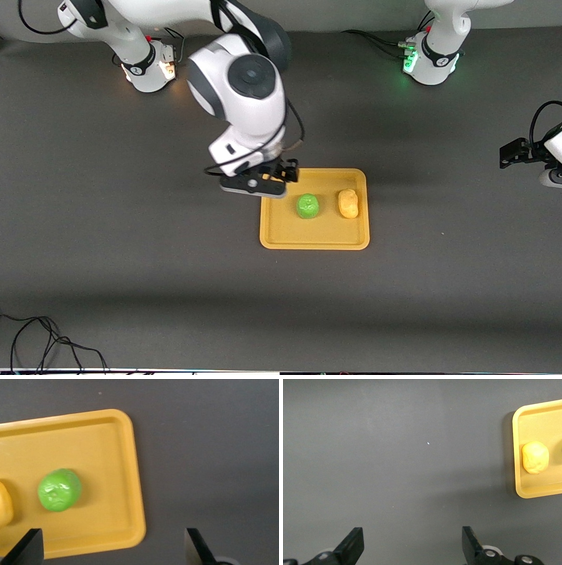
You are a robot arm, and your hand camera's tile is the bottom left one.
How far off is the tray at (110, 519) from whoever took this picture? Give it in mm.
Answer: 476 millimetres
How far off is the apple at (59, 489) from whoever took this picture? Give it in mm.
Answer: 404 millimetres
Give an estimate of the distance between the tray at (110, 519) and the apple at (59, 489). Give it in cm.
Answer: 13.1 centimetres
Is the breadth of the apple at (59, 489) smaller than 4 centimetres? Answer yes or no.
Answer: no
